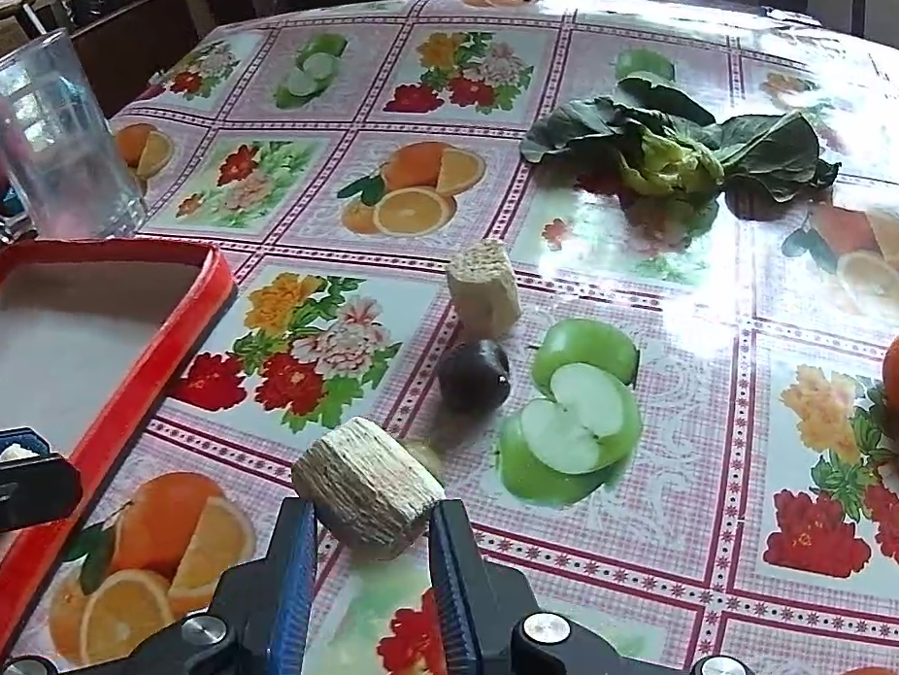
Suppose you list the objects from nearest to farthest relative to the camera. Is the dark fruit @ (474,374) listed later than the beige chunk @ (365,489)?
yes

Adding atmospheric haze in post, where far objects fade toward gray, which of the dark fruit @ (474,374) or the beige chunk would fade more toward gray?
the dark fruit

